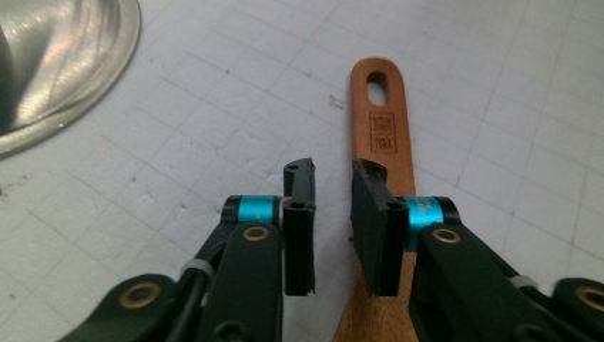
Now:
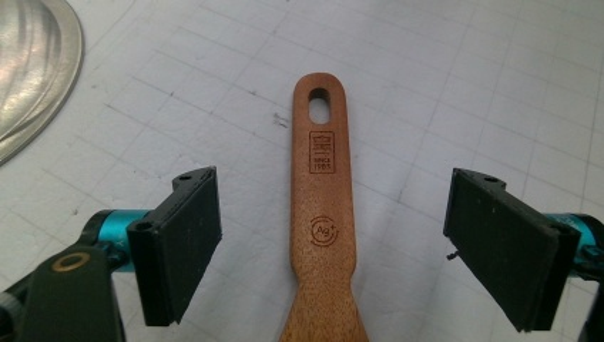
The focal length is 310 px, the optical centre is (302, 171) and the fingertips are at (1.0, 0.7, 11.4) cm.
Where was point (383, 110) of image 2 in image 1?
[438, 97]
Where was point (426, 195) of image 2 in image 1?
[484, 182]
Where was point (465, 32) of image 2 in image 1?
[518, 27]
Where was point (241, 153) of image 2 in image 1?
[298, 131]
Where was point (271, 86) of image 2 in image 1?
[326, 69]
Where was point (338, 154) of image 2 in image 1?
[399, 135]
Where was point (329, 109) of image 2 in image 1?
[387, 92]
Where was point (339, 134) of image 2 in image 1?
[399, 116]
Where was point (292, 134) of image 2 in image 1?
[351, 115]
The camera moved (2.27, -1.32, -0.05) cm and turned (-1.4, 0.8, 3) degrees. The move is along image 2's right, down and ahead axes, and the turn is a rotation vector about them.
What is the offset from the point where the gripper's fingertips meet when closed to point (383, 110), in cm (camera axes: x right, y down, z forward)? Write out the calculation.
Match in image 1: (438, 97)
Lens distortion: small
Corrected for the turn = (438, 97) rotated by (1.4, -0.8, -3) degrees = (429, 82)
Disparity in x = 429 − 383 = 46 px
Pixels from centre = 429 − 302 = 127 px
Depth = (focal length × move right − pixels from centre × move ahead) ÷ disparity = (310 × 2.27 − 127 × (-0.05)) ÷ 46 = (703.7 − (-6.35)) ÷ 46 = 710.05 ÷ 46 = 15.4 cm
Right of the camera = (x − centre x) × depth ÷ focal length = (383 − 302) × 15.4 ÷ 310 = 4.0 cm
Down from the camera = (y − centre y) × depth ÷ focal length = (110 − 171) × 15.4 ÷ 310 = -3.0 cm
Offset = (right, down, depth) − fingertips = (4.0, -3.0, 15.4) − (1.0, 0.7, 11.4) = (3.0, -3.7, 4.0) cm
Between the fingers? no
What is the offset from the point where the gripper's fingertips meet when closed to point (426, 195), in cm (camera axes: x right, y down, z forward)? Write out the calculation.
Match in image 1: (484, 182)
Lens distortion: small
Corrected for the turn = (484, 182) rotated by (1.4, -0.8, -3) degrees = (478, 165)
Disparity in x = 478 − 426 = 52 px
Pixels from centre = 478 − 302 = 176 px
Depth = (focal length × move right − pixels from centre × move ahead) ÷ disparity = (310 × 2.27 − 176 × (-0.05)) ÷ 52 = (703.7 − (-8.8)) ÷ 52 = 712.5 ÷ 52 = 13.7 cm
Right of the camera = (x − centre x) × depth ÷ focal length = (426 − 302) × 13.7 ÷ 310 = 5.5 cm
Down from the camera = (y − centre y) × depth ÷ focal length = (195 − 171) × 13.7 ÷ 310 = 1.1 cm
Offset = (right, down, depth) − fingertips = (5.5, 1.1, 13.7) − (1.0, 0.7, 11.4) = (4.5, 0.4, 2.3) cm
Between the fingers? no
